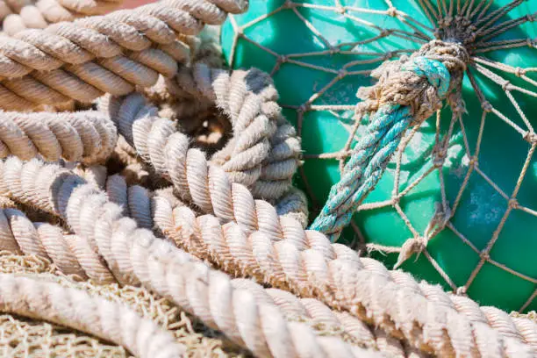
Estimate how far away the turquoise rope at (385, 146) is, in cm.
100.6
